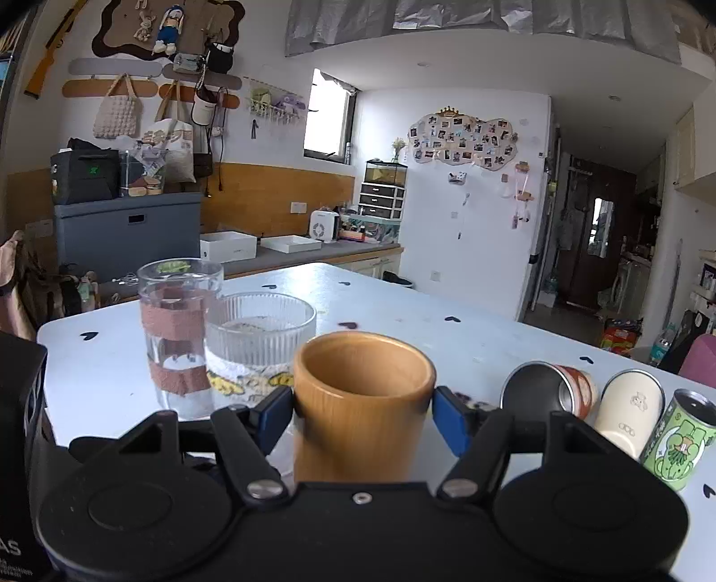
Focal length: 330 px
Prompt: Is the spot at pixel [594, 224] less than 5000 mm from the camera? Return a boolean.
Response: True

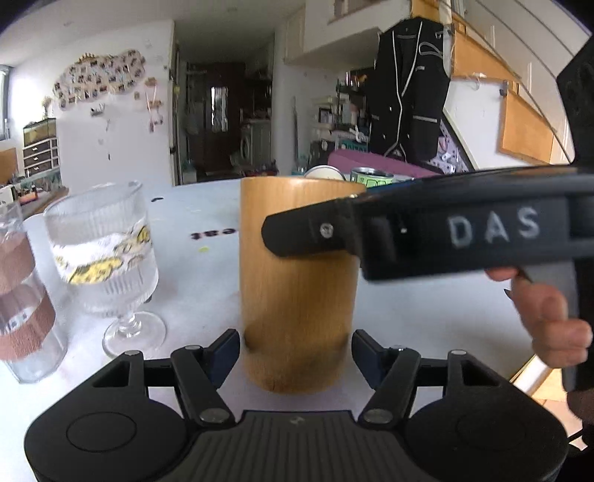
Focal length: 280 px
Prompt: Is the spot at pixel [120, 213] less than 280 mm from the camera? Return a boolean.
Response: True

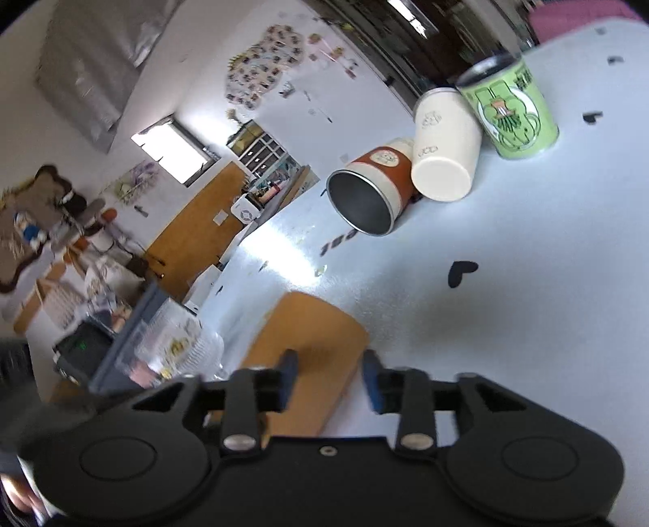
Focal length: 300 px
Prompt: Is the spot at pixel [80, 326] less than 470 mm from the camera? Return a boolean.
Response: False

